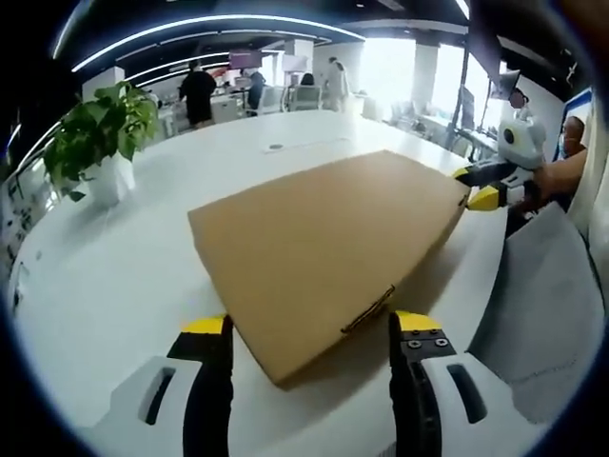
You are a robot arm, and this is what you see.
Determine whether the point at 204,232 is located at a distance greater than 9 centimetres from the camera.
yes
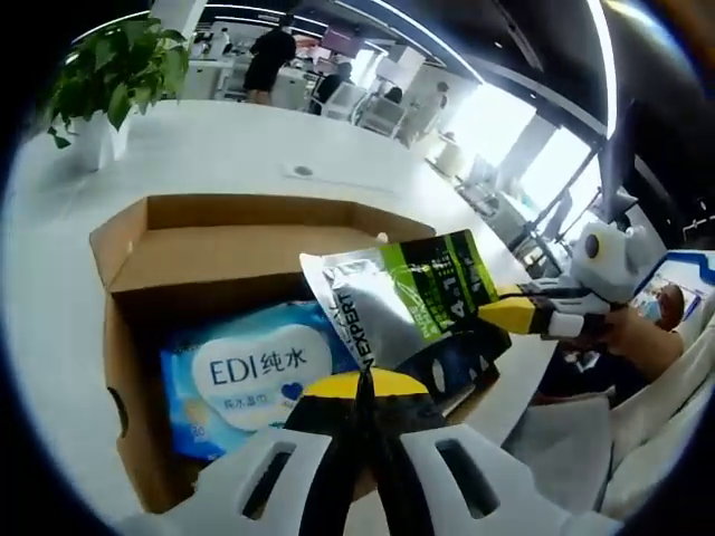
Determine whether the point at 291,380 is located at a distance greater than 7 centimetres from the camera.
yes
